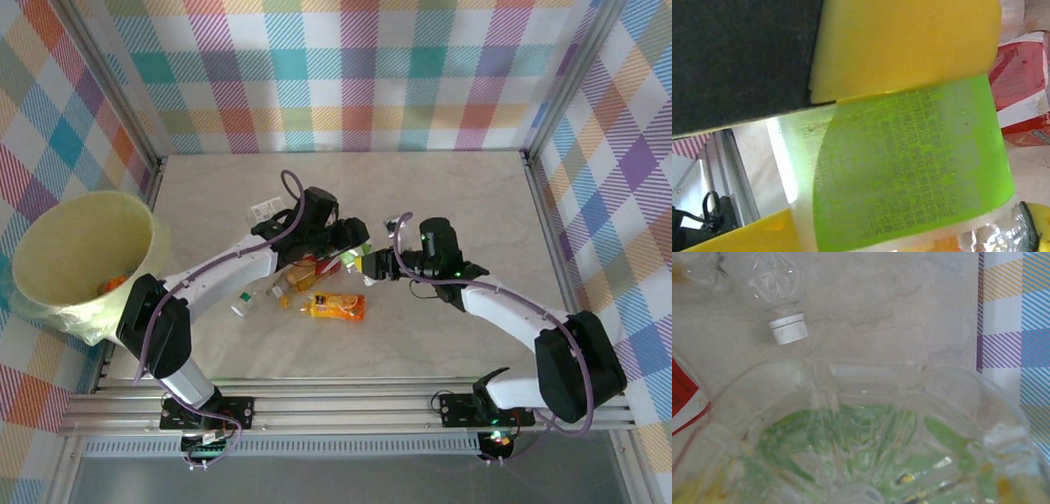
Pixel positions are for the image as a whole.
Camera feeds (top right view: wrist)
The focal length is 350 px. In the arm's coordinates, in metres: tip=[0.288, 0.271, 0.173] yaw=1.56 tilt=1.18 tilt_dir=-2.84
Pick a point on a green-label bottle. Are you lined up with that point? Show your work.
Green-label bottle: at (906, 174)
Where the gripper would land, going straight down: (916, 227)
Error right in the image: about 0.018 m (measured in the arm's xy plane; from this camera angle, the point appears left of the landing spot)
Error up in the image: about 0.001 m
Image right, in the arm's axes = (cos(yaw), sin(yaw)) = (cos(1.56), sin(1.56)) = (0.011, 1.000)
Image up, in the arm's axes = (-sin(yaw), cos(yaw)) = (-1.000, 0.011)
Move = error right * image right + error up * image up = 0.018 * (0.011, 1.000) + 0.001 * (-1.000, 0.011) = (-0.001, 0.018) m
Target = tip + move = (0.288, 0.271) + (-0.001, 0.018) = (0.287, 0.289) m
Length of the move = sqrt((-0.001)^2 + 0.018^2) = 0.018 m
Lined up (within 0.02 m)? 0.018 < 0.02, so yes
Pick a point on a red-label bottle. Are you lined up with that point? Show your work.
Red-label bottle: at (1033, 93)
Where the gripper would land, going straight down: (916, 227)
Error right in the image: about 0.013 m
Error up in the image: about 0.091 m
Image right, in the arm's axes = (cos(yaw), sin(yaw)) = (cos(1.56), sin(1.56)) = (0.011, 1.000)
Image up, in the arm's axes = (-sin(yaw), cos(yaw)) = (-1.000, 0.011)
Move = error right * image right + error up * image up = 0.013 * (0.011, 1.000) + 0.091 * (-1.000, 0.011) = (-0.091, 0.014) m
Target = tip + move = (0.288, 0.271) + (-0.091, 0.014) = (0.197, 0.285) m
Length of the move = sqrt((-0.091)^2 + 0.014^2) = 0.092 m
Lined up (within 0.02 m)? 0.092 >= 0.02, so no
